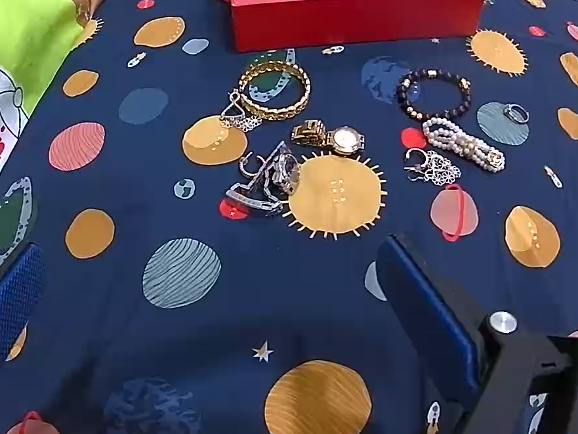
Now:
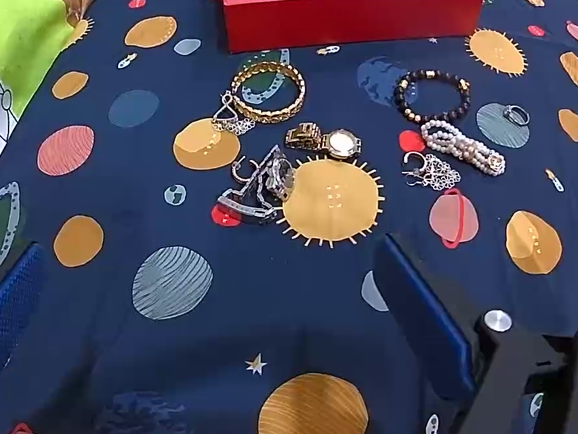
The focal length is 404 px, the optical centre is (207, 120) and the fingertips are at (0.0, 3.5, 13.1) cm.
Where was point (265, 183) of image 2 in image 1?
[271, 178]
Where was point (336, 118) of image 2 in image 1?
[340, 115]
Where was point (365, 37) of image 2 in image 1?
[368, 37]
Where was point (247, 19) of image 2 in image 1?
[253, 19]
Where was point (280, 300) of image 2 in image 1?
[286, 290]
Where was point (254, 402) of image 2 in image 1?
[261, 389]
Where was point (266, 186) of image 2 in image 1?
[272, 180]
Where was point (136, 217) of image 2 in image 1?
[147, 210]
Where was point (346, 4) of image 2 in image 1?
[350, 5]
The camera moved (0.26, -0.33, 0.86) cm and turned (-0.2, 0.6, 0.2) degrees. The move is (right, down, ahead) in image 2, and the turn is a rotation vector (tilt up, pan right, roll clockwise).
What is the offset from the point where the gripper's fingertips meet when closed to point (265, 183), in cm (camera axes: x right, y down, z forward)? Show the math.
Same point in image 1: (271, 178)
Lens distortion: small
Without the rotation = (271, 178) rotated by (0.2, -0.6, -0.2) degrees = (267, 176)
Shift in y = 176 - 183 = -7 px, too small to triangulate
Depth ≈ 24.6 cm
Right of the camera = (x - centre x) * depth / focal length = (265 - 207) * 24.6 / 404 = 3.5 cm
Down from the camera = (y - centre y) * depth / focal length = (183 - 120) * 24.6 / 404 = 3.8 cm
Offset = (right, down, depth) - fingertips = (3.5, 3.8, 24.6) - (0.0, 3.5, 13.1) = (3.5, 0.3, 11.5) cm
Between the fingers? no
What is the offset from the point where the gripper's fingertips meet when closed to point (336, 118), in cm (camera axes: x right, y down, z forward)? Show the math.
Same point in image 1: (340, 115)
Lens distortion: small
Without the rotation = (340, 115) rotated by (0.2, -0.6, -0.2) degrees = (335, 113)
Shift in y = 113 - 118 = -5 px, too small to triangulate
Depth ≈ 28.1 cm
Right of the camera ≈ 9.3 cm
Down from the camera ≈ -0.2 cm
Offset = (right, down, depth) - fingertips = (9.3, -0.2, 28.1) - (0.0, 3.5, 13.1) = (9.3, -3.7, 15.0) cm
Between the fingers? no
